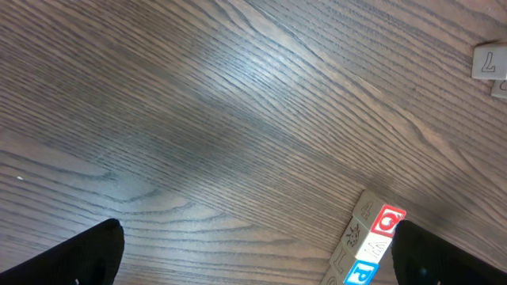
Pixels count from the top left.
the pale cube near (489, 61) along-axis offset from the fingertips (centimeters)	16.8
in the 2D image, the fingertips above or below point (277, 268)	above
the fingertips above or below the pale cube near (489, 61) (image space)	below
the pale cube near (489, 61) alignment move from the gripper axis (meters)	right: 0.212, then up: 0.037
